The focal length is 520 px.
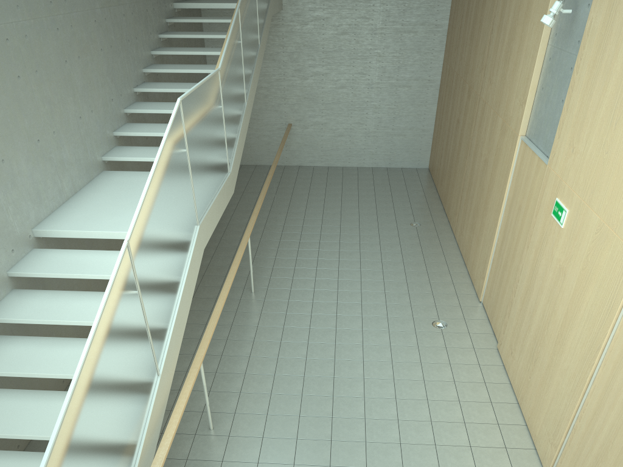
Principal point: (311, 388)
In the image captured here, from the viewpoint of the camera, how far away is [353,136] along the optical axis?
36.4ft

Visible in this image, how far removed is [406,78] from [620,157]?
326 inches

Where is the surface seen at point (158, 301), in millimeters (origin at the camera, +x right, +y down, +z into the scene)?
(-1097, -623, 3707)

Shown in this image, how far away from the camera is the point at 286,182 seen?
1063 cm

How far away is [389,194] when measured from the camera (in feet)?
33.0

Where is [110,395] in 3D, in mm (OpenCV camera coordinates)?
(-1157, 43, 2974)

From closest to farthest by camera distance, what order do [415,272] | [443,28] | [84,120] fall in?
[84,120] < [415,272] < [443,28]

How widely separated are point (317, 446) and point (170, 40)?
289 inches

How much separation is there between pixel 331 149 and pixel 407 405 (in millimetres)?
8105

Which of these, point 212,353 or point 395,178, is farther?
point 395,178

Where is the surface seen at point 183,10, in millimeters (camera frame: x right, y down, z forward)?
(-2182, -6436, 8808)

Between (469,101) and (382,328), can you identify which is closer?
(382,328)

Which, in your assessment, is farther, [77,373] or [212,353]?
[212,353]

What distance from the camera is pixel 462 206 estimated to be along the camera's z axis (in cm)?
802

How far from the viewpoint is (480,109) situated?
7.16 meters

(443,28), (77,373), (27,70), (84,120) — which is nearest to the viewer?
(77,373)

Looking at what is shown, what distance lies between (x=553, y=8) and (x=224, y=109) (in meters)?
3.18

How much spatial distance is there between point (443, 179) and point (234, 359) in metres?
6.15

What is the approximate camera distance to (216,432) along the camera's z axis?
4.94 m

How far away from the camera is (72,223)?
15.9 feet

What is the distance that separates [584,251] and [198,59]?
8867 mm

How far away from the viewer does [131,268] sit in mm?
3198

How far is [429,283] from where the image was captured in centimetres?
725
